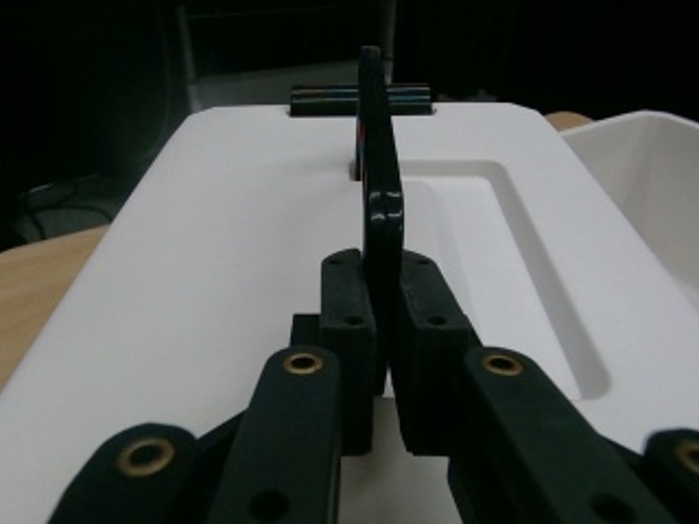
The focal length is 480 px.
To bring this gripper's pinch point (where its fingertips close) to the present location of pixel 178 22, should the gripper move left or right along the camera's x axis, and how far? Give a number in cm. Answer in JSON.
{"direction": "left", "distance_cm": 57.8}

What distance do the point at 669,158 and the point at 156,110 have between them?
1698 mm

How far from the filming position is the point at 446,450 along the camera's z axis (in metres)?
0.08

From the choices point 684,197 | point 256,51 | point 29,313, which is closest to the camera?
point 29,313

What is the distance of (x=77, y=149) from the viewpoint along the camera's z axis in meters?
1.69

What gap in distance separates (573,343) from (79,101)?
1880 mm

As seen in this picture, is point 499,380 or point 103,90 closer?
point 499,380

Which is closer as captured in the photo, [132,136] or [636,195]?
[636,195]

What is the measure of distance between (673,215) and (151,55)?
1668 millimetres

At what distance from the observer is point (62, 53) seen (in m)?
1.50

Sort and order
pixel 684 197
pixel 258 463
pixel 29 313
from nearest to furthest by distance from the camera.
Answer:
1. pixel 258 463
2. pixel 29 313
3. pixel 684 197

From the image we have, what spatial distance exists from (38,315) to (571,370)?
0.40m

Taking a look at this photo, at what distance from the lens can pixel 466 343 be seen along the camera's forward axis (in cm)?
7.6

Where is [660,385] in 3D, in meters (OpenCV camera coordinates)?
(0.064, 0.025, 0.099)

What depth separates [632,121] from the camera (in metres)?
0.41

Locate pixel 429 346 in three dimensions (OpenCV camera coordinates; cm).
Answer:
(1.2, 1.3, 7.5)

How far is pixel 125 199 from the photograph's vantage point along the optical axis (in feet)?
5.59

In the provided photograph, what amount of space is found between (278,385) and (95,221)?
174.9cm

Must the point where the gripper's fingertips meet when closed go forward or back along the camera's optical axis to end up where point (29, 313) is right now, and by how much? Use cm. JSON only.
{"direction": "forward", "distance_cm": 26.0}

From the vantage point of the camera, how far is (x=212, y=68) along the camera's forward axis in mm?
1693

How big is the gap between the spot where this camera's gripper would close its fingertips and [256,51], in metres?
1.82

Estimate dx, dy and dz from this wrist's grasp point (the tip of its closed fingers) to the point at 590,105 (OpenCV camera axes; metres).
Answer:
(0.605, -0.403, 1.109)

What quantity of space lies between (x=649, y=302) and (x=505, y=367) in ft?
0.24

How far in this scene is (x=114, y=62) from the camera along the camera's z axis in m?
1.57

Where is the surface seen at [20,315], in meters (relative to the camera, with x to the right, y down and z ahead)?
(-0.268, 0.044, 0.372)

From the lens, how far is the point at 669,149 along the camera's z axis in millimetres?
410

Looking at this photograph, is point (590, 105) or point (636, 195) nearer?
point (636, 195)
